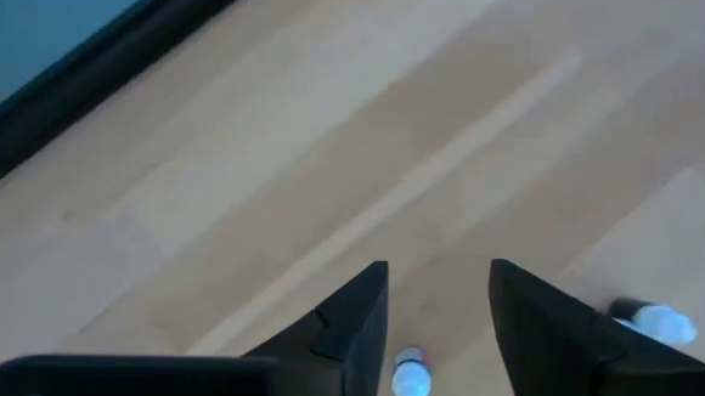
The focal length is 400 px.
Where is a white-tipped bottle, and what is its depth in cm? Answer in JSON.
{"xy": [410, 380], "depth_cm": 17.5}
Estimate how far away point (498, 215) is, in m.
0.22
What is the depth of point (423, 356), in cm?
21.0
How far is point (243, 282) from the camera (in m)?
0.21
